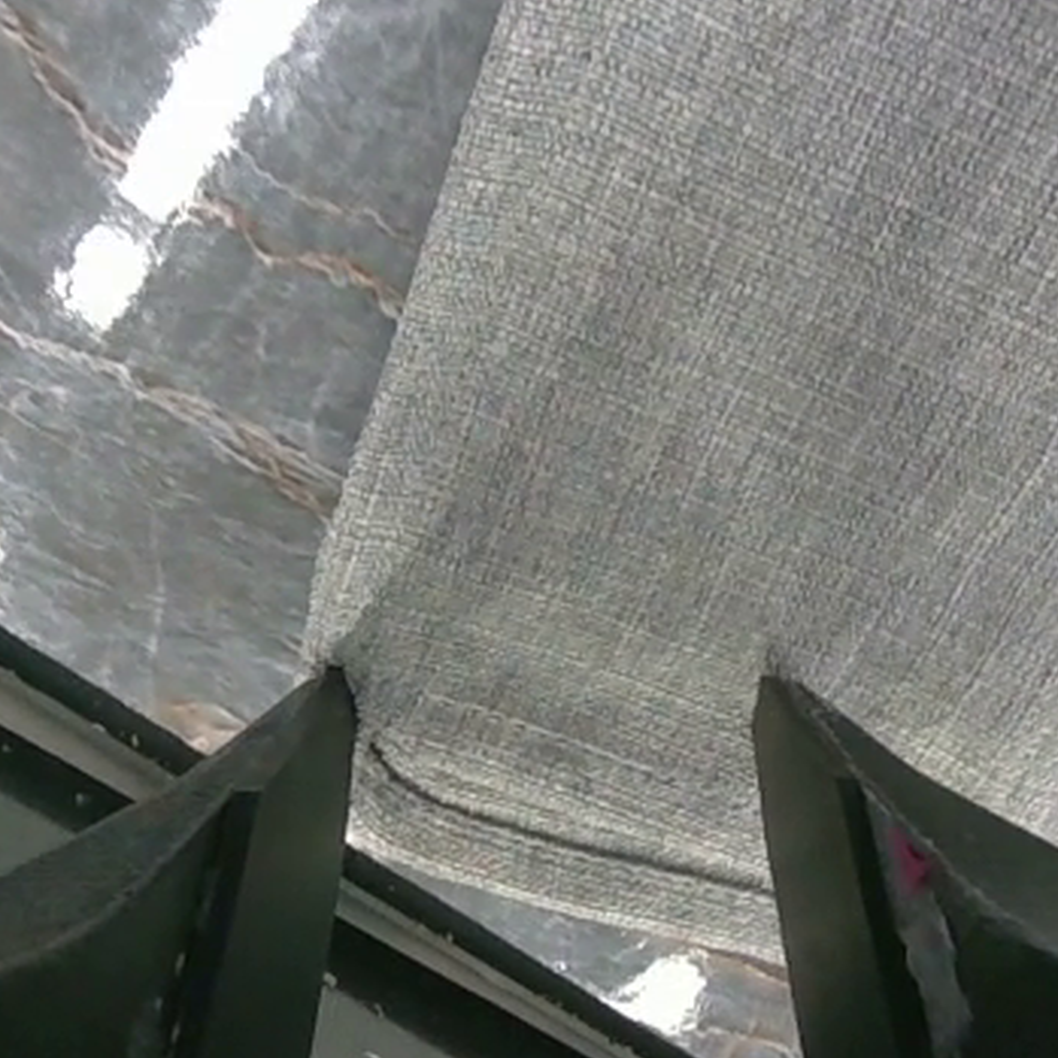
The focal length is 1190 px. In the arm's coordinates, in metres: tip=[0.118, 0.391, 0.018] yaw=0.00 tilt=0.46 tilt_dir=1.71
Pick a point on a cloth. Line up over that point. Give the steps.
Cloth: pixel (974, 295)
Where the gripper would land: (554, 686)
Gap right in the picture ≈ 0.046 m
Gap up in the picture ≈ 0.051 m
Picture right, in the arm's axes = (cos(yaw), sin(yaw)) = (cos(0.00), sin(0.00)) = (1.000, 0.000)
Picture up, in the arm's axes = (-sin(yaw), cos(yaw)) = (0.000, 1.000)
Move = gap right × picture right + gap up × picture up = 0.046 × (1.000, 0.000) + 0.051 × (0.000, 1.000) = (0.046, 0.051) m
Goal = tip + move = (0.118, 0.391) + (0.046, 0.051) = (0.164, 0.442) m
Length of the move = √(0.046² + 0.051²) = 0.069 m
Already lined up (within 0.02 m)? 0.069 ≥ 0.02, so no
